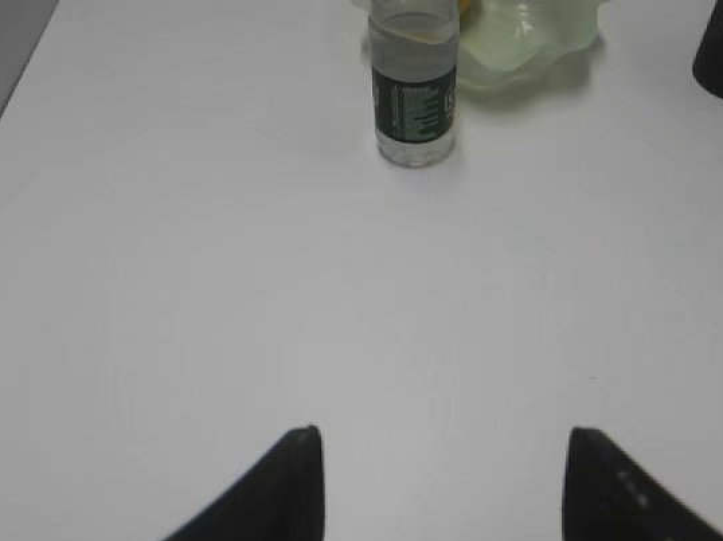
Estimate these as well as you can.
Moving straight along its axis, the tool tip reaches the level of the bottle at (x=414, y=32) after 34.2 cm.
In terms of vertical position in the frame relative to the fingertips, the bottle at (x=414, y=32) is further up.
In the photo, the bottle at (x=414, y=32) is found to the left of the gripper.
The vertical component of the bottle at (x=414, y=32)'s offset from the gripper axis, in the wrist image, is 7.9 cm up.
